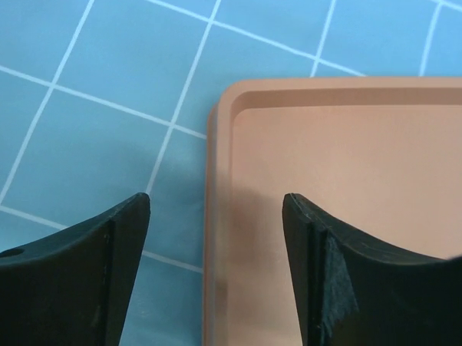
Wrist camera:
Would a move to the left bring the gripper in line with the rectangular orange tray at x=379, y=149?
No
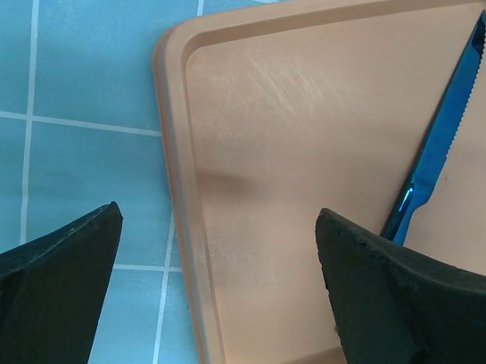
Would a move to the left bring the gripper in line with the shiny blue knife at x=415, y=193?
No
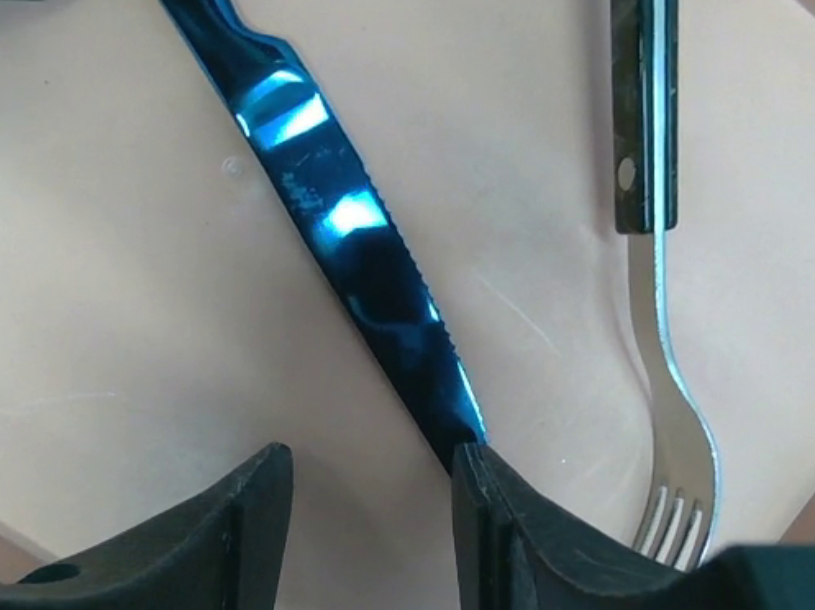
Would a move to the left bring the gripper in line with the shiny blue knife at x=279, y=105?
Yes
